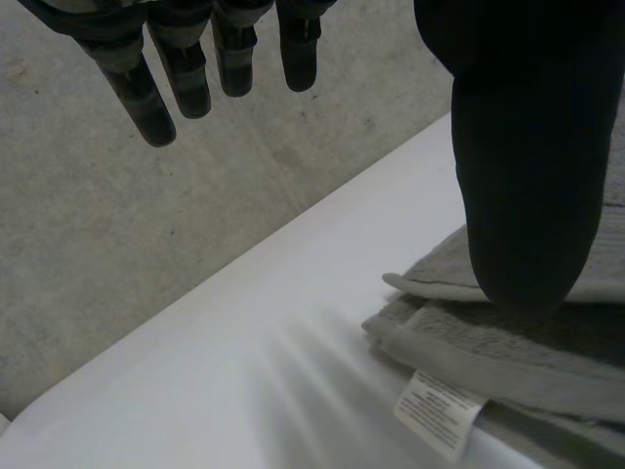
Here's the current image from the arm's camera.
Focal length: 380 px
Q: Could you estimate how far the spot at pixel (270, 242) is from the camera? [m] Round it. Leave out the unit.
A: 0.68
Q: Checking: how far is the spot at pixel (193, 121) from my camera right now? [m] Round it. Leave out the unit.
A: 0.63
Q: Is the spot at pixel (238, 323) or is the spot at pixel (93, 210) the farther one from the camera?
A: spot at pixel (93, 210)
